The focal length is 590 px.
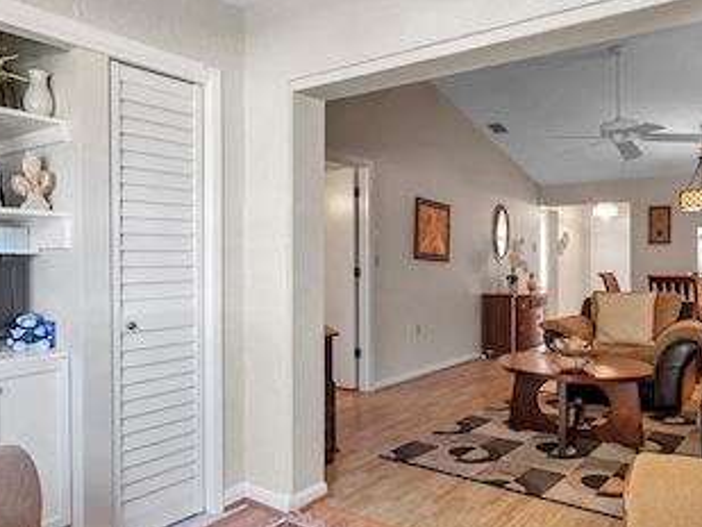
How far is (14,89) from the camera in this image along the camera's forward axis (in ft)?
7.96

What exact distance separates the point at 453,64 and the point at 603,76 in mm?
3372

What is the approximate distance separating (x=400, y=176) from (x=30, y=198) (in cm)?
370

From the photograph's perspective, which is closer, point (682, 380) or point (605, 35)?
point (605, 35)

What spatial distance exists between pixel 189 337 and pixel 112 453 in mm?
567

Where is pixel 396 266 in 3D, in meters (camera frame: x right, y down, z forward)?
(0.43, 0.03, 5.54)

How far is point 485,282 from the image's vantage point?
7091 millimetres

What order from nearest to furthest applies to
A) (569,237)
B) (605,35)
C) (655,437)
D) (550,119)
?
1. (605,35)
2. (655,437)
3. (550,119)
4. (569,237)

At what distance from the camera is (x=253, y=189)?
9.41 ft

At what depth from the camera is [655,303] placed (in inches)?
190

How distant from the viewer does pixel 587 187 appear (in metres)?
8.02

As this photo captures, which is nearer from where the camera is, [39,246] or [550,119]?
[39,246]

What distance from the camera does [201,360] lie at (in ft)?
9.00

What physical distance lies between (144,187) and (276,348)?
0.93 metres

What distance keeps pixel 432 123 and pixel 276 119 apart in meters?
3.39

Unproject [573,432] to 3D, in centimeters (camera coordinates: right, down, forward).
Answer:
(140, 106, 369)

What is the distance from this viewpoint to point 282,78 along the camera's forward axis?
9.11 ft

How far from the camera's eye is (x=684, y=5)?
71.9 inches

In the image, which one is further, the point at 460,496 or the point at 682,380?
the point at 682,380

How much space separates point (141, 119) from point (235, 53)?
64 centimetres

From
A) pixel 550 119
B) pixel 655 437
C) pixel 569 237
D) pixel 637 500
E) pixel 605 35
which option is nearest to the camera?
pixel 637 500

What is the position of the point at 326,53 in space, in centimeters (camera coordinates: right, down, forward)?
(-11, -92, 262)

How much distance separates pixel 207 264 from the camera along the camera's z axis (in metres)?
2.74
